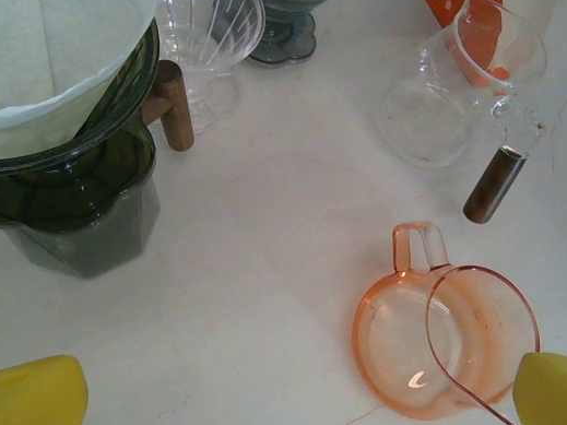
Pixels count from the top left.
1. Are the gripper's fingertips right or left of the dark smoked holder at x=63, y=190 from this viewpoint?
right
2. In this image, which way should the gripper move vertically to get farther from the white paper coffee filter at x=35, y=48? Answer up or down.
down
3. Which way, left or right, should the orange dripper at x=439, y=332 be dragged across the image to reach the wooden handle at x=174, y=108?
left
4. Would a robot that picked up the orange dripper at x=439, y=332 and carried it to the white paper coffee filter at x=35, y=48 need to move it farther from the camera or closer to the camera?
closer
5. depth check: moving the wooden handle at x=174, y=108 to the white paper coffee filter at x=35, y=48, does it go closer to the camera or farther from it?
closer
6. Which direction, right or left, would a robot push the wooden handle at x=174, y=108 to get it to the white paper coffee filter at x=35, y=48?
left
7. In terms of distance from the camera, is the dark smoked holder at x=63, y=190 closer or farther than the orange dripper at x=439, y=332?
closer
